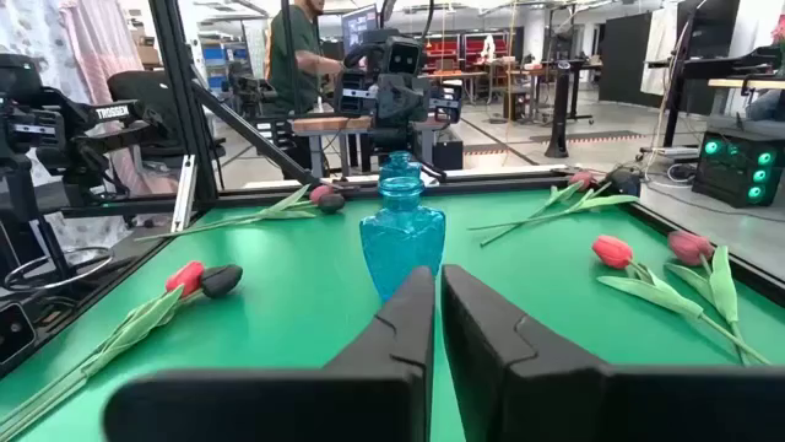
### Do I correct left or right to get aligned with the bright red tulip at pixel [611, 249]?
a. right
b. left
a

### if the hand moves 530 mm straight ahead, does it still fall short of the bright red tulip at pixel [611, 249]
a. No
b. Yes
a

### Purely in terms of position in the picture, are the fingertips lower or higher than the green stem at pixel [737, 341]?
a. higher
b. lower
a

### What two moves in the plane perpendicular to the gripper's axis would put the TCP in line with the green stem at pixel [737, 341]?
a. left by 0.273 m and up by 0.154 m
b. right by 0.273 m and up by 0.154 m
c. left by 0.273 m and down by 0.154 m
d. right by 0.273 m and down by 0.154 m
d

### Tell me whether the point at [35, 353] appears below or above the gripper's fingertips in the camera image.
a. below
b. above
a

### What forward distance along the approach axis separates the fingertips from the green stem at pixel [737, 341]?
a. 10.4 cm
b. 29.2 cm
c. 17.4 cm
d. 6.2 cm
c

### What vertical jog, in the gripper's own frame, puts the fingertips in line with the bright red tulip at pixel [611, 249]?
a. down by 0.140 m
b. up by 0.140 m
a

